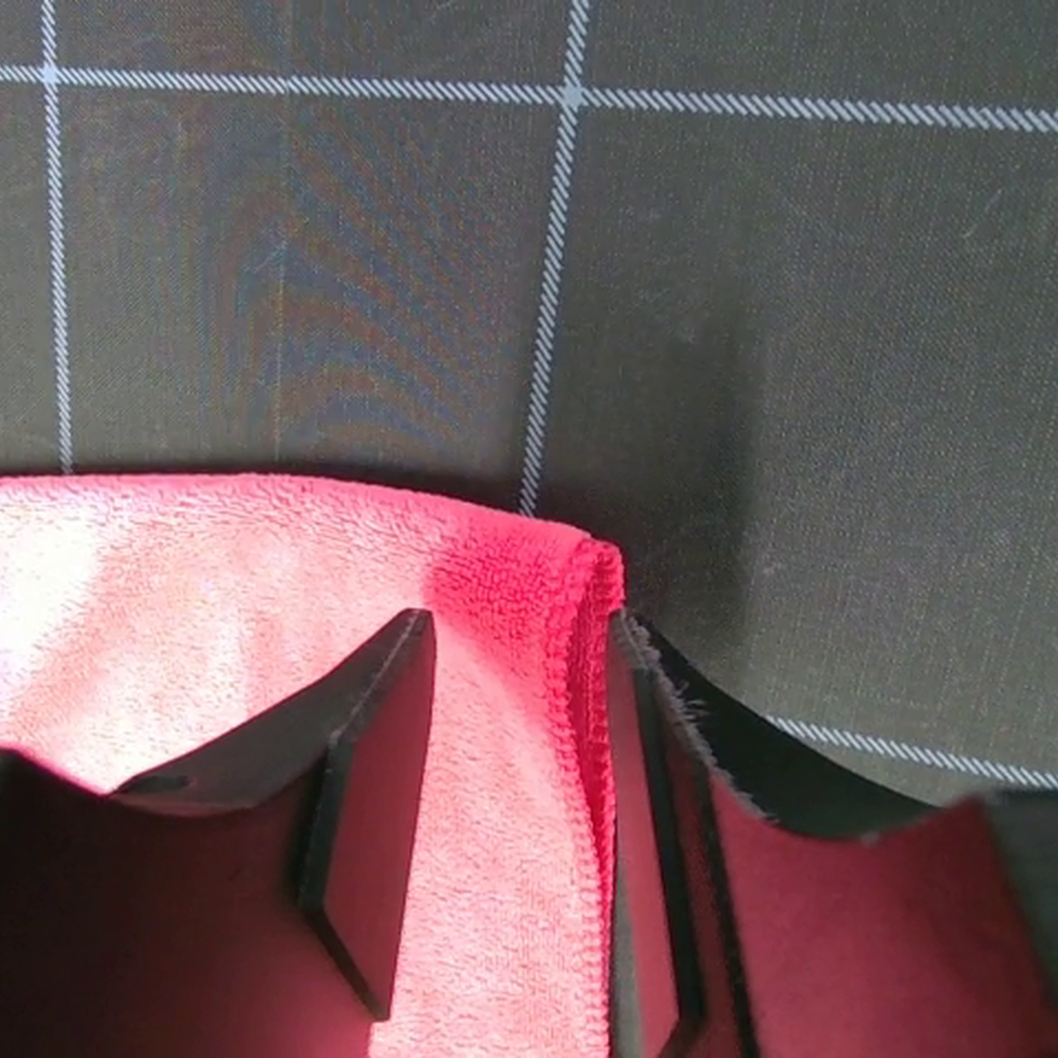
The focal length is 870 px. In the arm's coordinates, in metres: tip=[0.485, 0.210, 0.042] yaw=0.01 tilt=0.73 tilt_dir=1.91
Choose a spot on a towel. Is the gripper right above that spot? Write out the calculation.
Towel: pixel (84, 622)
Going straight down, the gripper lands at: (521, 627)
Error right in the picture ≈ -0.106 m
Error up in the picture ≈ -0.013 m
Picture right, in the arm's axes = (cos(yaw), sin(yaw)) = (cos(0.01), sin(0.01)) = (1.000, 0.010)
Picture up, in the arm's axes = (-sin(yaw), cos(yaw)) = (-0.010, 1.000)
Move = error right * picture right + error up * picture up = -0.106 * (1.000, 0.010) + (-0.013) * (-0.010, 1.000) = (-0.106, -0.014) m
Goal = tip + move = (0.485, 0.210) + (-0.106, -0.014) = (0.379, 0.196) m
Distance to move = sqrt((-0.106)^2 + (-0.014)^2) = 0.107 m
Lined up (within 0.02 m)? 0.107 >= 0.02, so no
